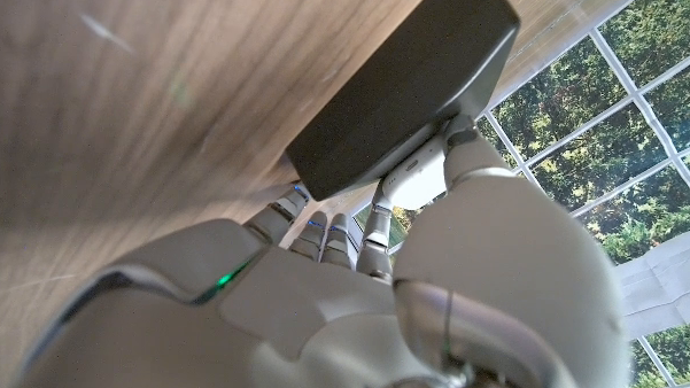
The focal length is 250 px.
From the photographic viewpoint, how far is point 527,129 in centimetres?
50.0

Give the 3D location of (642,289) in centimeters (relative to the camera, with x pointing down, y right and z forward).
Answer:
(17.4, 58.3, 46.6)

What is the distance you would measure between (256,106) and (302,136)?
0.036m

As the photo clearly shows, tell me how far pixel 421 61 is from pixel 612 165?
0.591 metres

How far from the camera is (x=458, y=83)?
9.4 centimetres

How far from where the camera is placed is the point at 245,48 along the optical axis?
0.068 m

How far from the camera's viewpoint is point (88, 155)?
67 mm

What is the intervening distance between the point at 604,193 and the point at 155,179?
26.66 inches

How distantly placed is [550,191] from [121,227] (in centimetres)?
64.3

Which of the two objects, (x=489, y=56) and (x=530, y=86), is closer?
(x=489, y=56)

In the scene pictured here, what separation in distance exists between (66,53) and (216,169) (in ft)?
0.206

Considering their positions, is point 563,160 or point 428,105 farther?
point 563,160

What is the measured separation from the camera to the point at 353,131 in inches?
4.47

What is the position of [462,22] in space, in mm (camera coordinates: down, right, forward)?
(-57, 42, 92)

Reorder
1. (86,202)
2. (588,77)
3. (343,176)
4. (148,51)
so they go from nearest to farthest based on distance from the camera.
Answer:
(148,51) → (86,202) → (343,176) → (588,77)

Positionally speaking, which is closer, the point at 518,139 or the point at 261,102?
the point at 261,102

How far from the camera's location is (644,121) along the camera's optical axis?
429 mm

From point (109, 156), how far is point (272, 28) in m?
0.054

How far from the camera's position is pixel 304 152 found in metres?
0.126

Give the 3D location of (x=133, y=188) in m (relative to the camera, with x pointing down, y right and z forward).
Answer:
(-0.001, -0.070, 0.088)

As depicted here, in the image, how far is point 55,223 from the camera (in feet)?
0.264

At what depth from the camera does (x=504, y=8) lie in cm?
8.7

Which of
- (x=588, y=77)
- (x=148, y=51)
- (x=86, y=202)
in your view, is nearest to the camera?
(x=148, y=51)
